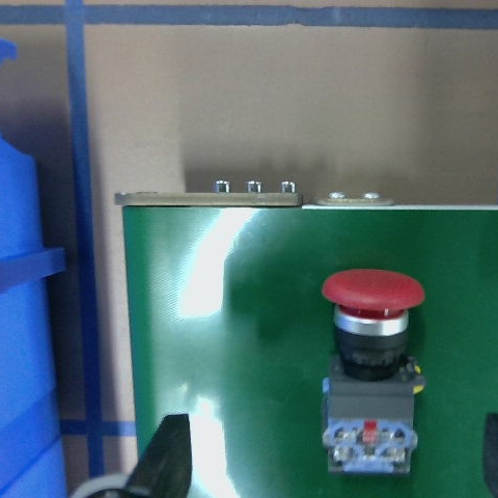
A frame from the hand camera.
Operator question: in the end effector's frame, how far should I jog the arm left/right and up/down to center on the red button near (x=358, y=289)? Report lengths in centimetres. Move the gripper 0.9 centimetres right and 3.7 centimetres up.
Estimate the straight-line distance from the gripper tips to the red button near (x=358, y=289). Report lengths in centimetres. It measures 5.7 centimetres.
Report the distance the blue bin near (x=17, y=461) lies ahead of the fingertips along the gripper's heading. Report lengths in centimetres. Around 8.2 centimetres forward.
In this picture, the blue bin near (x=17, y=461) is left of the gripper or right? Left for the blue bin near (x=17, y=461).
